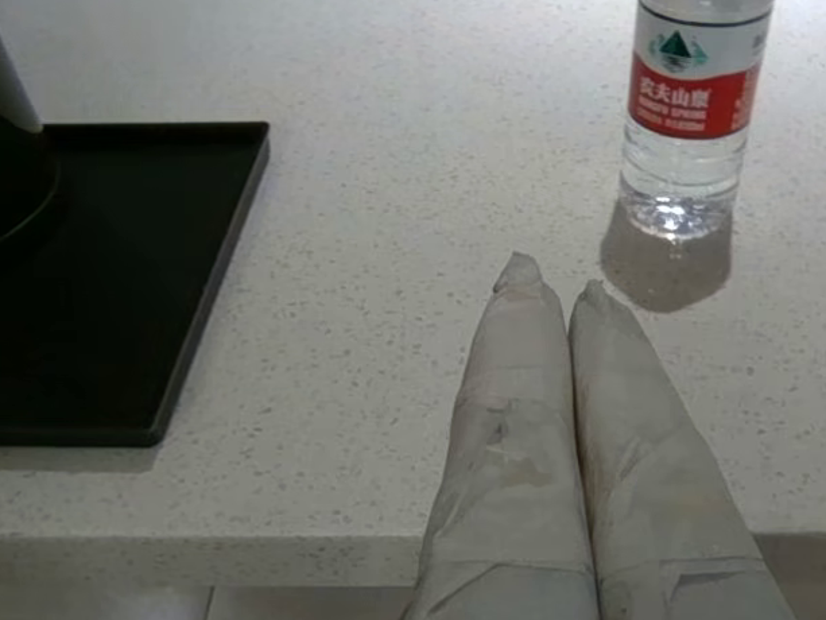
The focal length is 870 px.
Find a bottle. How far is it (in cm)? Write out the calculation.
Pixel: (710, 86)
Edge pixels: (633, 52), (757, 68)
Apparent size = √((757 − 633)² + (68 − 52)²) = 125 px
Actual size ≈ 5.7 cm
Distance = focal length × actual size ÷ apparent size = 870 × 5.7 ÷ 125 = 39.7 cm
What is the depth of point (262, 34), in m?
0.635
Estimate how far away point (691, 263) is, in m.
0.445
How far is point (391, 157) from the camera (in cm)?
51.7
